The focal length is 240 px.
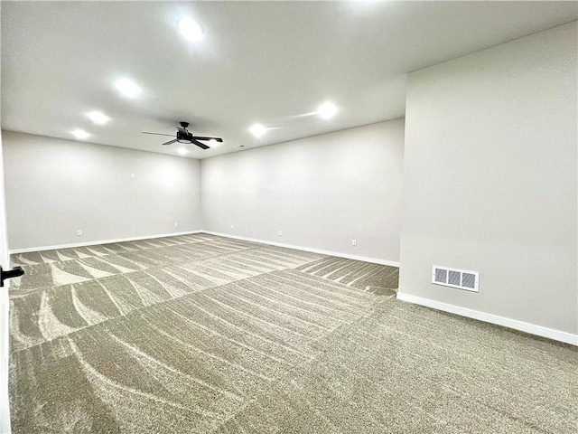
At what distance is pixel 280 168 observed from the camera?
6.64 m

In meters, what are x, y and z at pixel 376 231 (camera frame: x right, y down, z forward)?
(1.78, 0.30, 4.98)

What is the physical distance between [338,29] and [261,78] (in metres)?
1.21

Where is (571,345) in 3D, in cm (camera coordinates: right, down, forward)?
(256, 117, 222)

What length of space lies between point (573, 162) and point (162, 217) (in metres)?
8.92

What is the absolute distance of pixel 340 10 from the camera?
2037 millimetres

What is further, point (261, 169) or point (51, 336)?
point (261, 169)

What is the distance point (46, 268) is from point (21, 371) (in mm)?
3502

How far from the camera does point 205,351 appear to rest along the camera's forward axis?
2131 mm

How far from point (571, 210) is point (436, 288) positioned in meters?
1.41

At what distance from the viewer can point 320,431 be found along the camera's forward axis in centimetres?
142

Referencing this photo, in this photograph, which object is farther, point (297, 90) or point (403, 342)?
point (297, 90)

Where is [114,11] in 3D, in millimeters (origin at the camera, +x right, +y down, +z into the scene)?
(-1459, -1716, 2041)

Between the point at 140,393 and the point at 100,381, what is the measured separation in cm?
37

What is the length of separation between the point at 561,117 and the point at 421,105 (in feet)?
4.06

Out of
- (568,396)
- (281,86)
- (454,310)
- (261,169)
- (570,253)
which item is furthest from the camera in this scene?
(261,169)

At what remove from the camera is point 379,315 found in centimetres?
279

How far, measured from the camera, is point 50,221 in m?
5.91

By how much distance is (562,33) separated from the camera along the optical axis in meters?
2.23

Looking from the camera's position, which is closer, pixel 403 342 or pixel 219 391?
pixel 219 391

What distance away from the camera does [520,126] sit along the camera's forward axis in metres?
2.42

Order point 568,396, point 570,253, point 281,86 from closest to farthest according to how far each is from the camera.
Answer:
1. point 568,396
2. point 570,253
3. point 281,86

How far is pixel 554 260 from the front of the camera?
230cm
